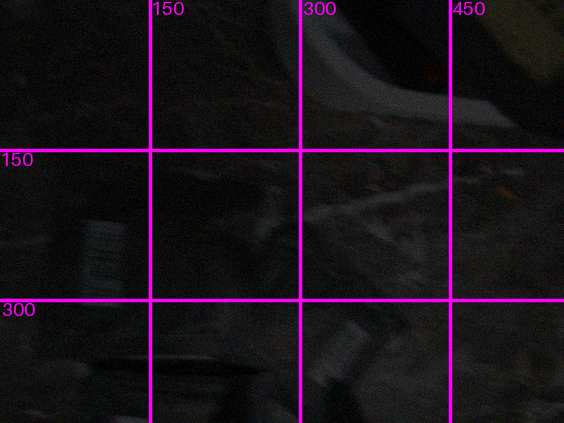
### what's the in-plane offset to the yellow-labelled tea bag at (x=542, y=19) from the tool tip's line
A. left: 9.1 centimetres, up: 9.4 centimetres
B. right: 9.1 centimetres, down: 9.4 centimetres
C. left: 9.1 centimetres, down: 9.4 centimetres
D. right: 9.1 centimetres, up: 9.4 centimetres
D

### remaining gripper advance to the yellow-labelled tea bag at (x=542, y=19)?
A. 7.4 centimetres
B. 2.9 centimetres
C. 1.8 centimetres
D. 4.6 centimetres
A

